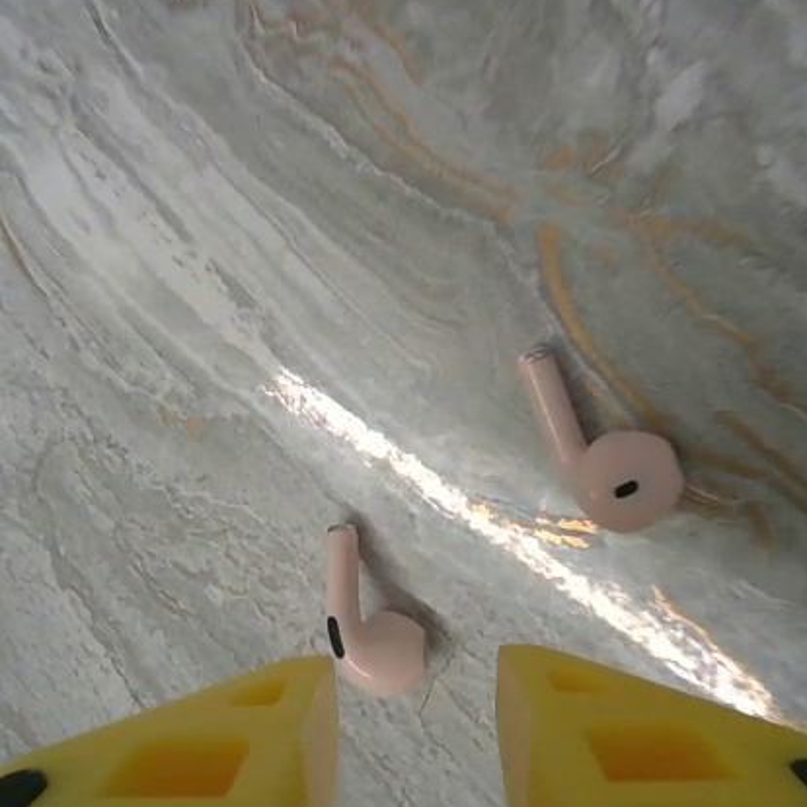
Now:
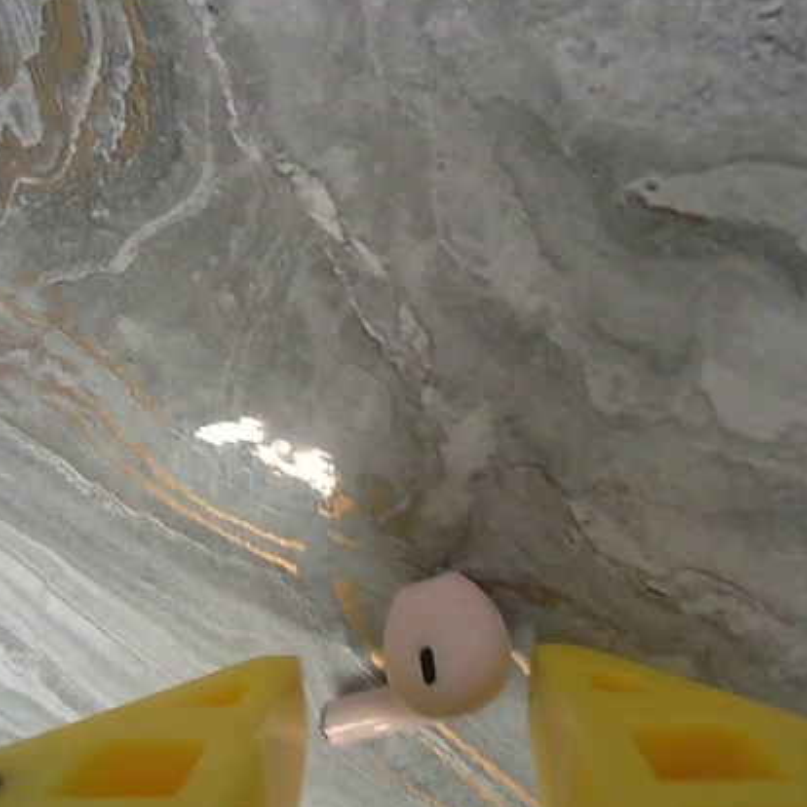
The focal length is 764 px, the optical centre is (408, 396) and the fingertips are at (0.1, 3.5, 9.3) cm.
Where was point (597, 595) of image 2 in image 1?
[765, 234]
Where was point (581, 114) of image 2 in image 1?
out of view
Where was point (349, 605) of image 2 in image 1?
[548, 251]
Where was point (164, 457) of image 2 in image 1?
[419, 120]
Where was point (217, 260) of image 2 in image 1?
out of view
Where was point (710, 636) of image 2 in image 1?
out of view
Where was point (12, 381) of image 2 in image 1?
[307, 60]
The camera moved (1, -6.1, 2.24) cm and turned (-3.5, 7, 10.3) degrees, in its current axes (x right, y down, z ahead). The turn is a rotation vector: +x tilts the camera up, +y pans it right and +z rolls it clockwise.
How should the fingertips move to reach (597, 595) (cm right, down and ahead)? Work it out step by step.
Match in image 1: (765, 234)
Lens distortion: small
With the camera's turn undone = (765, 234) rotated by (3.5, -7, -10.3) degrees = (625, 142)
Shift in y = 142 - 595 = -453 px
Pixels from centre = 142 - 396 = -254 px
Depth = (focal length × move down - pixels from centre × move ahead) / shift = (764 × (-6.1) - (-254) × 2.24) / (-453) = (-4660.4 - (-568.96)) / (-453) = -4091.44 / (-453) = 9.0 cm
Right of the camera = (x - centre x) × depth / focal length = (597 - 408) × 9.0 / 764 = 2.2 cm
Down from the camera = (y - centre y) × depth / focal length = (595 - 396) × 9.0 / 764 = 2.3 cm
From the fingertips = (right, down, depth) - fingertips = (2.2, 2.3, 9.0) - (0.1, 3.5, 9.3) = (2.1, -1.2, -0.3) cm
Between the fingers? maybe
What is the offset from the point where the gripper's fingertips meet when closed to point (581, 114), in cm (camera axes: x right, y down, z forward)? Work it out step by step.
Match in image 1: out of view, so can't triangulate
Estimated depth ≈ 7.5 cm
Right of the camera = (x - centre x) × depth / focal length = (581 - 408) × 7.5 / 764 = 1.7 cm
Down from the camera = (y - centre y) × depth / focal length = (114 - 396) × 7.5 / 764 = -2.8 cm
From the fingertips = (right, down, depth) - fingertips = (1.7, -2.8, 7.5) - (0.1, 3.5, 9.3) = (1.6, -6.3, -1.8) cm
Between the fingers? no
